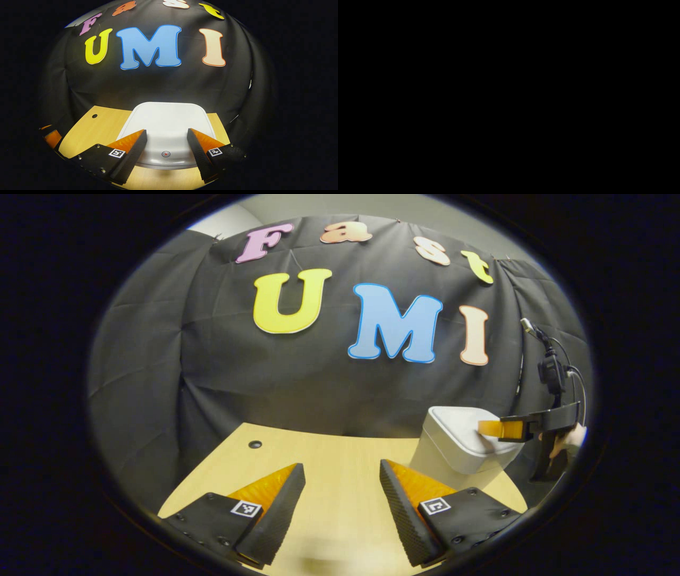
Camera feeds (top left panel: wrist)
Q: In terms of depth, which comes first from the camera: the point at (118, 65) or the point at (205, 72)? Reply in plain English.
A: The point at (118, 65) sits closer.
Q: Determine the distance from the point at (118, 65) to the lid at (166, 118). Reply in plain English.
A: Somewhere around 44.0 cm.
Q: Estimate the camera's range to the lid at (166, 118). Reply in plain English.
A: That's 21.7 cm.
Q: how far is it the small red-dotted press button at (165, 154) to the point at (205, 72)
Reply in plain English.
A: I'd say 50.7 cm.
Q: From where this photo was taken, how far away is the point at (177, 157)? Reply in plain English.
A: The depth is 12.4 cm.
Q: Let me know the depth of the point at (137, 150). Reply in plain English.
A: The depth is 8.7 cm.
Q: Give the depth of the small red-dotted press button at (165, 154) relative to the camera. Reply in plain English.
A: That's 13.0 cm.
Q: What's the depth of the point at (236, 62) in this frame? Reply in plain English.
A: Somewhere near 41.3 cm.
